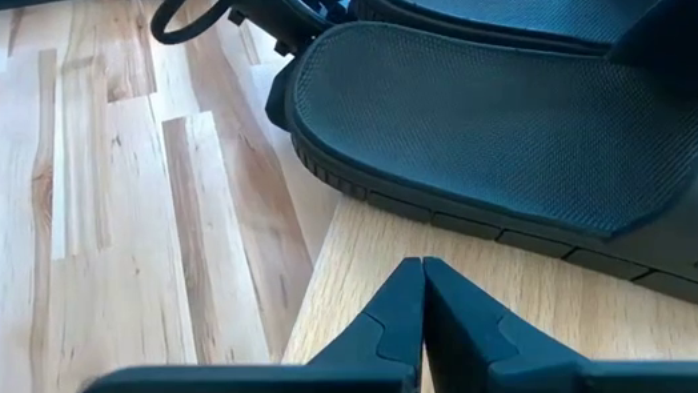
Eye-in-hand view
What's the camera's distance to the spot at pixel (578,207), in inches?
Approximately 5.5 inches.
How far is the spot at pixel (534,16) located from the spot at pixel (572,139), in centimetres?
The distance is about 7.2 centimetres.
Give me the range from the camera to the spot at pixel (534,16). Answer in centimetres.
Roughly 19.3 centimetres.
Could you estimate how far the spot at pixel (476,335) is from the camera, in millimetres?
The depth is 65 millimetres.
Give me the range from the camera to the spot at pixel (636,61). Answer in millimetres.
The depth is 172 millimetres.
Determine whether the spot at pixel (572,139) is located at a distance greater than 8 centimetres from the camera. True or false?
true
